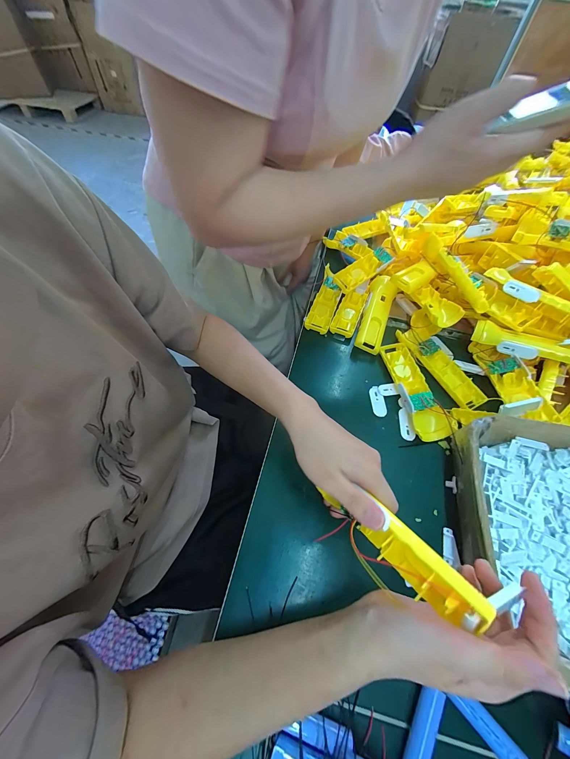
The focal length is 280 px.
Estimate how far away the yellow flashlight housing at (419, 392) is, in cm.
42.1
